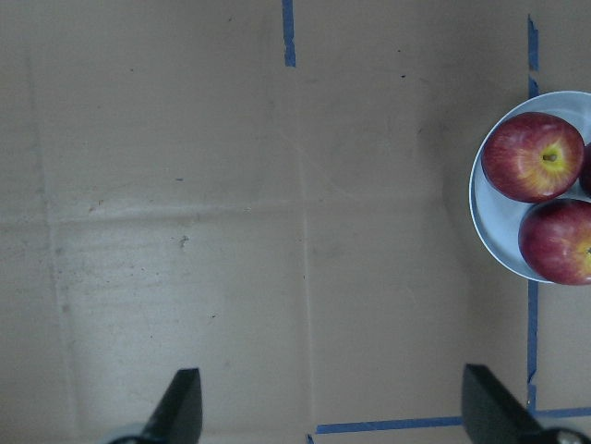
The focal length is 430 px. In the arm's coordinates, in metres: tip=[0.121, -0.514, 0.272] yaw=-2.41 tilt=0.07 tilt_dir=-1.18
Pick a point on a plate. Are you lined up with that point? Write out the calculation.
Plate: at (497, 215)
Spot straight below the gripper: (306, 270)
Offset right in the picture ≈ 0.189 m
Offset up in the picture ≈ 0.052 m
Picture right, in the arm's axes = (cos(yaw), sin(yaw)) = (cos(-2.41), sin(-2.41)) = (-0.744, -0.668)
Picture up, in the arm's axes = (-sin(yaw), cos(yaw)) = (0.668, -0.744)
Move = offset right × picture right + offset up × picture up = 0.189 × (-0.744, -0.668) + 0.052 × (0.668, -0.744) = (-0.106, -0.165) m
New position = tip + move = (0.121, -0.514) + (-0.106, -0.165) = (0.015, -0.679) m
Distance to move = √((-0.106)² + (-0.165)²) = 0.196 m
Lined up (within 0.02 m)? 0.196 ≥ 0.02, so no
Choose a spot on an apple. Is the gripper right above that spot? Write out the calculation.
Apple: at (532, 154)
Spot straight below the gripper: (306, 270)
Offset right in the picture ≈ 0.187 m
Offset up in the picture ≈ 0.104 m
Picture right, in the arm's axes = (cos(yaw), sin(yaw)) = (cos(-2.41), sin(-2.41)) = (-0.744, -0.668)
Picture up, in the arm's axes = (-sin(yaw), cos(yaw)) = (0.668, -0.744)
Move = offset right × picture right + offset up × picture up = 0.187 × (-0.744, -0.668) + 0.104 × (0.668, -0.744) = (-0.070, -0.202) m
New position = tip + move = (0.121, -0.514) + (-0.070, -0.202) = (0.051, -0.716) m
Distance to move = √((-0.070)² + (-0.202)²) = 0.214 m
Lined up (within 0.02 m)? 0.214 ≥ 0.02, so no
